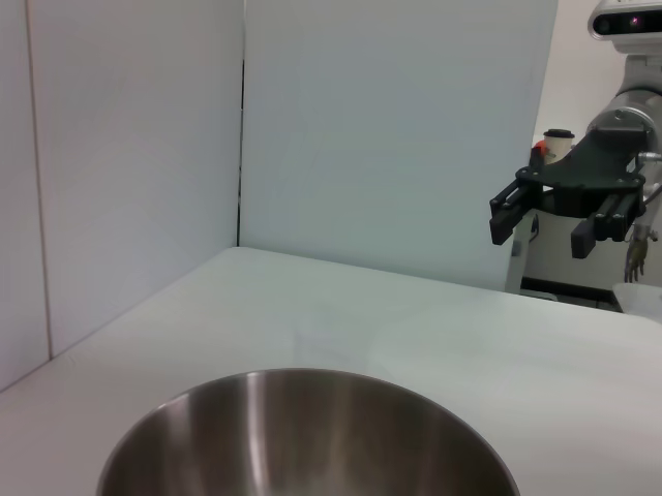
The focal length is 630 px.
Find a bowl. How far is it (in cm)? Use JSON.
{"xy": [272, 433], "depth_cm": 42.1}
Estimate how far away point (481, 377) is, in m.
0.62
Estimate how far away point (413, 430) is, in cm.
40.7
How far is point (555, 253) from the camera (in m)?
2.41
